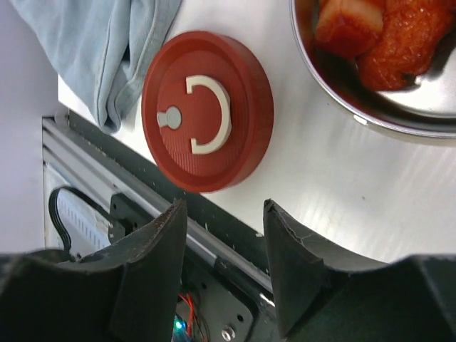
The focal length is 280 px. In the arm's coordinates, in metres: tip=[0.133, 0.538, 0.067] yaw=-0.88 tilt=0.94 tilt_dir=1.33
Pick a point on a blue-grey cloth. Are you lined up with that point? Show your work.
Blue-grey cloth: pixel (102, 44)
Where the gripper would land, going straight down: (273, 186)
Offset right in the image ≈ -0.145 m
Offset up in the image ≈ 0.107 m
Image right, in the arm's axes = (cos(yaw), sin(yaw)) = (cos(-0.88), sin(-0.88)) = (0.637, -0.771)
Image up, in the arm's axes = (-sin(yaw), cos(yaw)) = (0.771, 0.637)
Move = offset right × image right + offset up × image up = -0.145 × (0.637, -0.771) + 0.107 × (0.771, 0.637) = (-0.010, 0.180) m
Goal = tip + move = (0.133, 0.538) + (-0.010, 0.180) = (0.123, 0.718) m
Distance to move = √((-0.010)² + 0.180²) = 0.180 m
Lined up (within 0.02 m)? 0.180 ≥ 0.02, so no
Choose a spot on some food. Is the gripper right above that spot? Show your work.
Food: pixel (415, 25)
Where the gripper would land, going straight down: (273, 186)
Offset right in the image ≈ 0.078 m
Offset up in the image ≈ 0.077 m
Image right, in the arm's axes = (cos(yaw), sin(yaw)) = (cos(-0.88), sin(-0.88)) = (0.637, -0.771)
Image up, in the arm's axes = (-sin(yaw), cos(yaw)) = (0.771, 0.637)
Move = offset right × image right + offset up × image up = 0.078 × (0.637, -0.771) + 0.077 × (0.771, 0.637) = (0.109, -0.011) m
Goal = tip + move = (0.133, 0.538) + (0.109, -0.011) = (0.242, 0.527) m
Distance to move = √(0.109² + (-0.011)²) = 0.110 m
Lined up (within 0.02 m)? 0.110 ≥ 0.02, so no
